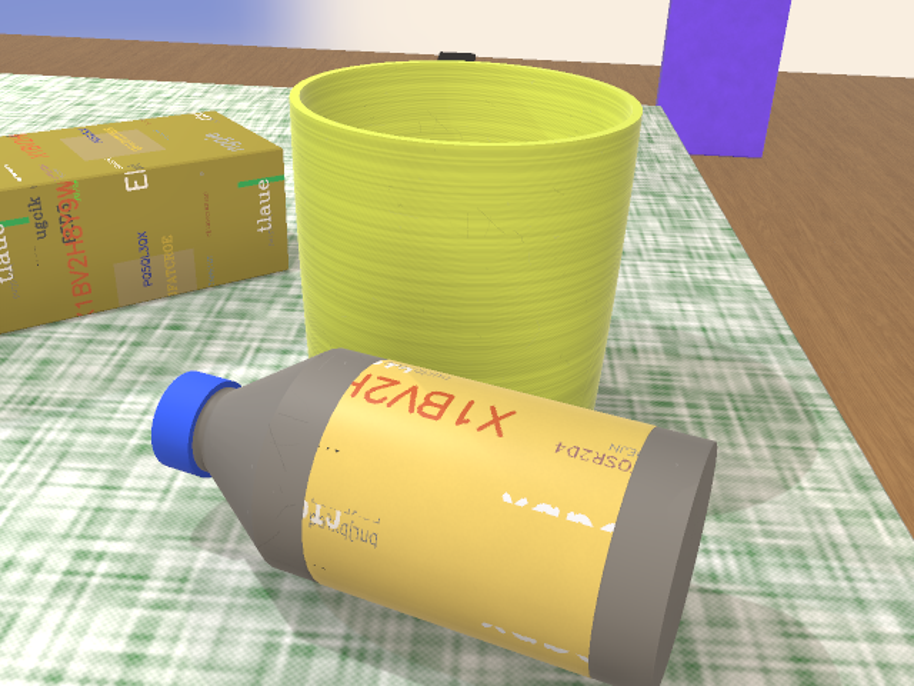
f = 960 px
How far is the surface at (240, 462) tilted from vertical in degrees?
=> Roughly 20°
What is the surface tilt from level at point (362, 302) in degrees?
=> Roughly 88°
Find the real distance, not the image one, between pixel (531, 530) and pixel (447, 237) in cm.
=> Roughly 9.9 cm
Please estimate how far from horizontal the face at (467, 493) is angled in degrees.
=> Roughly 46°
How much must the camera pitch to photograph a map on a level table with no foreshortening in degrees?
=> Roughly 62°
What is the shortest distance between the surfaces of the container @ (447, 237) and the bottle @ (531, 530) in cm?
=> Roughly 1.4 cm
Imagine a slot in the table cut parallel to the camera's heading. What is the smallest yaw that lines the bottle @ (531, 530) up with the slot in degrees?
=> Roughly 68°
